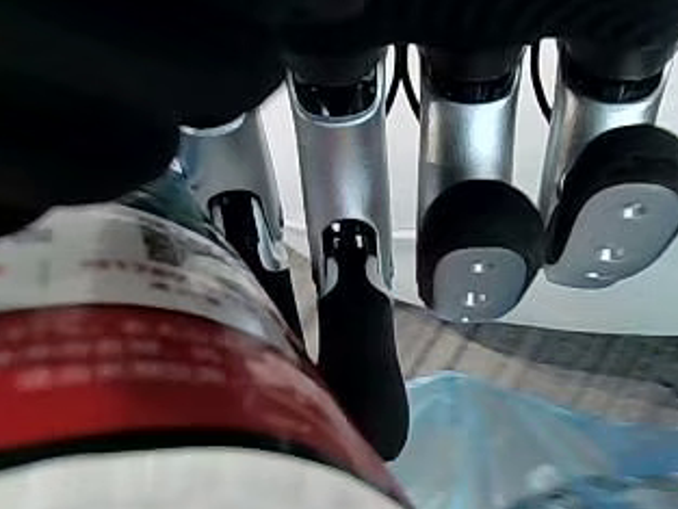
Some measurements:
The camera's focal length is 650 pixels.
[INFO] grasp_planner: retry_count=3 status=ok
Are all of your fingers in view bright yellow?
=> No, the fingers in view are silver and black.
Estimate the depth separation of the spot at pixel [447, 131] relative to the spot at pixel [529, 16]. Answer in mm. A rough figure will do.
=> Approximately 47 mm
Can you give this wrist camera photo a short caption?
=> Robot hand beside a labelled object
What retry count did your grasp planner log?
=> 3 retries
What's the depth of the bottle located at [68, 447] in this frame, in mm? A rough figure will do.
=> Approximately 68 mm
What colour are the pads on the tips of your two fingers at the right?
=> The pads on those fingertips are grey.
